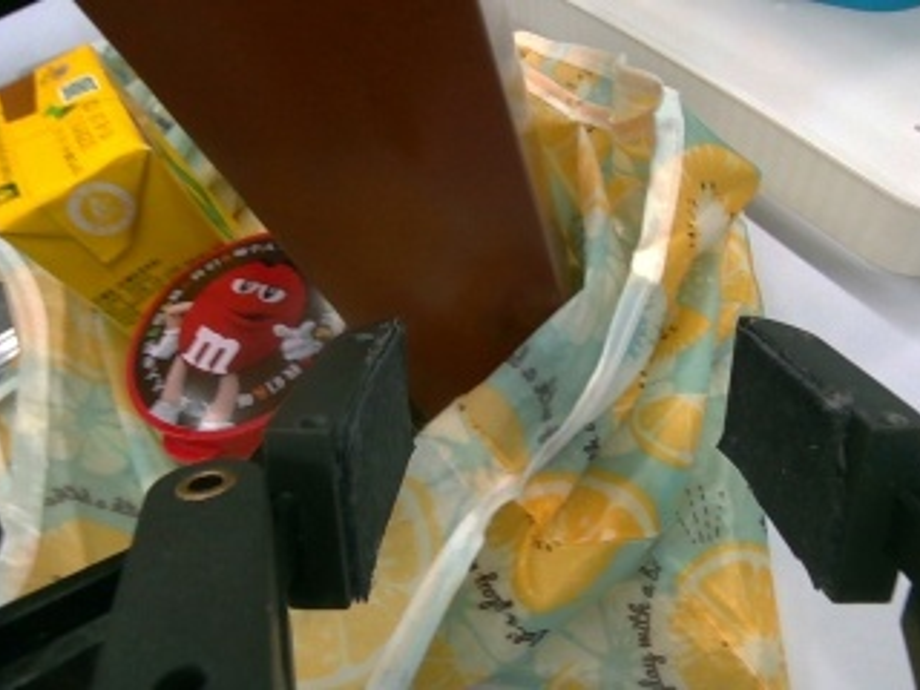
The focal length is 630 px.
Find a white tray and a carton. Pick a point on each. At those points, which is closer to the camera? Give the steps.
White tray: at (912, 119), depth ≈ 25.4 cm
Carton: at (102, 208), depth ≈ 15.8 cm
Depths: 15.8 < 25.4
Closer to the camera: carton
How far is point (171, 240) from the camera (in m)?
0.172
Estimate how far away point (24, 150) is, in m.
0.161
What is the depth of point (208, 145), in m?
0.098
